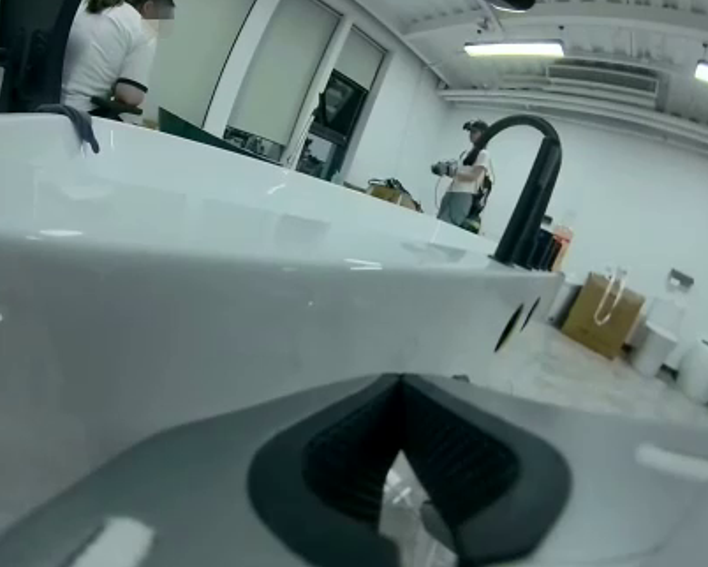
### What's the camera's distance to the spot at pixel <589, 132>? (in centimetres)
Maybe 213.3 cm.

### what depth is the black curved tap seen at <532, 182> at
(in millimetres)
290 mm, roughly.

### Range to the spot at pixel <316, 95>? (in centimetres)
It's roughly 259.9 cm from the lens.

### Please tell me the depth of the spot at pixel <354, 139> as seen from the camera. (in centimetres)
About 318.9 cm from the camera.

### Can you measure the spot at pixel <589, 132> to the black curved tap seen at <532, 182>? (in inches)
approx 141.0 in

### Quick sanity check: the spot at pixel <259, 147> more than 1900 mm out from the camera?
Yes.

